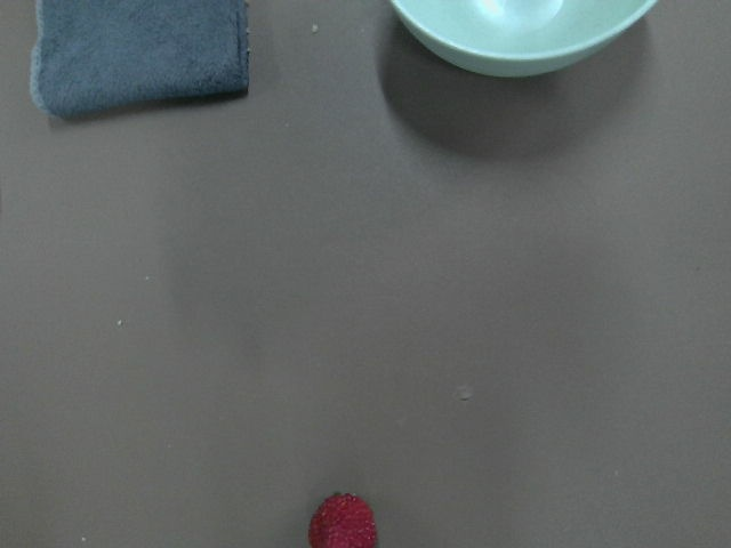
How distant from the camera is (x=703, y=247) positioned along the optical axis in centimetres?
25.1

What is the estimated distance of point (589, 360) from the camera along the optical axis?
10.00 inches

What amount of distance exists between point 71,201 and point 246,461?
0.178m

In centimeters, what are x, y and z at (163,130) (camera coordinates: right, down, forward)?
(-11.5, -8.0, 29.9)

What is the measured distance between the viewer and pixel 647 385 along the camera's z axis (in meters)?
0.249

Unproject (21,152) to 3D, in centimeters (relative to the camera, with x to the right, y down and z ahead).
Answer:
(-20.5, -7.1, 31.1)

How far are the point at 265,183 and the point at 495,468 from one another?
0.616ft

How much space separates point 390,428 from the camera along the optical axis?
0.870 ft

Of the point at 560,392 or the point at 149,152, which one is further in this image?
the point at 149,152

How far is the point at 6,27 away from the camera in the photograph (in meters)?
0.321

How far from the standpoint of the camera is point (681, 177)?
0.255 meters

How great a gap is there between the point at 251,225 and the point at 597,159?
0.594 ft

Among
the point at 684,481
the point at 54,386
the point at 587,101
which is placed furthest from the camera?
the point at 54,386

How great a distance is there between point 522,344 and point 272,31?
0.216 m

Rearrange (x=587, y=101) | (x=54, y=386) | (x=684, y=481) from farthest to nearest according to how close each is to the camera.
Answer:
(x=54, y=386)
(x=587, y=101)
(x=684, y=481)

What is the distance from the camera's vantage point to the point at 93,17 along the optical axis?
11.85 inches

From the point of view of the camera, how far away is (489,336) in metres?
0.262

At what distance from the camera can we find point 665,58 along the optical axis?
262mm

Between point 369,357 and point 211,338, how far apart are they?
0.282 ft

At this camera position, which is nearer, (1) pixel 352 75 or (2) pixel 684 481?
(2) pixel 684 481

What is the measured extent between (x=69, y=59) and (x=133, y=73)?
4.2cm

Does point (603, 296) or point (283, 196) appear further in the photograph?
point (283, 196)

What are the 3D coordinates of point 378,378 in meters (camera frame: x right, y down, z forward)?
(0.006, 0.054, 0.268)
